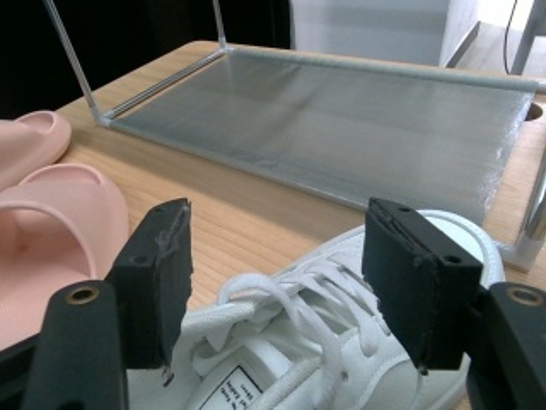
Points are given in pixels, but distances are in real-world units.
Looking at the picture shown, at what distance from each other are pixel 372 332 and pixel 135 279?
99 mm

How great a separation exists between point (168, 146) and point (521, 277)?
1.128 ft

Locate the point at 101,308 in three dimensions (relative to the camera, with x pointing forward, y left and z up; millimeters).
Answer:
(62, 30, -18)

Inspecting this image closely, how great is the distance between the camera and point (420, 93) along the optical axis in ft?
1.43

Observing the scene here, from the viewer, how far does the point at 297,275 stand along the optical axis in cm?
16.6

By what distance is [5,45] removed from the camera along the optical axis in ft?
3.10

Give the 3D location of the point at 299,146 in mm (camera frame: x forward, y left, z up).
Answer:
(383, -26, 60)

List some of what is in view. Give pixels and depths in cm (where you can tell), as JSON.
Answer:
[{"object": "white sneaker", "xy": [313, 351]}, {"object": "two-tier metal shoe rack", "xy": [364, 120], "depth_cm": 40.6}]

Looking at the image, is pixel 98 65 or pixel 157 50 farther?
pixel 157 50

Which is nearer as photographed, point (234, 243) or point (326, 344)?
point (326, 344)

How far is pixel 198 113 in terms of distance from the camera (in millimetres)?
462

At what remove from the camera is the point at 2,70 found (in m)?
0.95

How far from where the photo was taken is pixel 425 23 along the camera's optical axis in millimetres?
1577

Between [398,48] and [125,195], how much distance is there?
5.435 feet

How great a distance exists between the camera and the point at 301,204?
0.32m

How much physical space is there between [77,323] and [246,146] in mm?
346

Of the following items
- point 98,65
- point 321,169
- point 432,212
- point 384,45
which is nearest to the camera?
point 432,212

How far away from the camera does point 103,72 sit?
119.3cm
